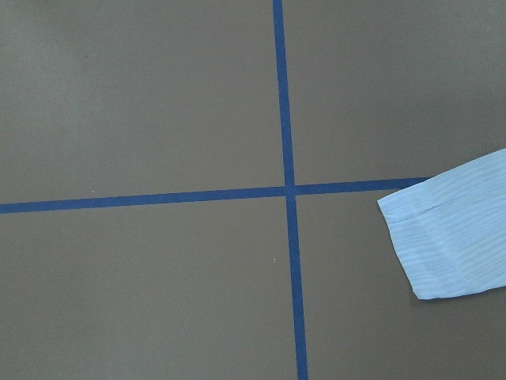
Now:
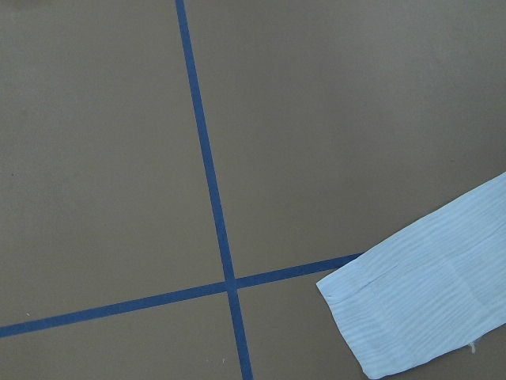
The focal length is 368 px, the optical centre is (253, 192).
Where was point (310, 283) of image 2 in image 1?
[371, 199]
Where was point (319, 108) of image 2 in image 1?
[408, 20]
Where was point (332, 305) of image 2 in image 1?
[391, 224]
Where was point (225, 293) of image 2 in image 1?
[283, 197]
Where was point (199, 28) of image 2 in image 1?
out of view
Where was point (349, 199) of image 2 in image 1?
[425, 120]
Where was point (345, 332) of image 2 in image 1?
[400, 251]
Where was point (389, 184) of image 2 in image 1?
[471, 110]
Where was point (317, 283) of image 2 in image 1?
[378, 200]
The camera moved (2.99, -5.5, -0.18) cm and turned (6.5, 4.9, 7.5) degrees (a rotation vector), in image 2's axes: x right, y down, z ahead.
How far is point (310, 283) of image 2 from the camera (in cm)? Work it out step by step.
In image 1: (371, 199)
Lens distortion: small
With the camera's turn undone = (371, 199) rotated by (-6.5, -4.9, -7.5) degrees = (340, 227)
Disparity in y = 227 - 283 = -56 px
Pixels from centre = 227 - 192 = 35 px
Depth = (focal length * move down - pixels from centre * move ahead) / disparity = (368 * (-5.5) - 35 * (-0.18)) / (-56) = (-2024 - (-6.3)) / (-56) = -2017.7 / (-56) = 36.0 cm
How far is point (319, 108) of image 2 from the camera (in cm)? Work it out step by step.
In image 1: (408, 20)
Lens distortion: small
With the camera's turn undone = (408, 20) rotated by (-6.5, -4.9, -7.5) degrees = (347, 57)
Disparity in y = 57 - 108 = -51 px
Pixels from centre = 57 - 192 = -135 px
Depth = (focal length * move down - pixels from centre * move ahead) / disparity = (368 * (-5.5) - (-135) * (-0.18)) / (-51) = (-2024 - 24.3) / (-51) = -2048.3 / (-51) = 40.2 cm
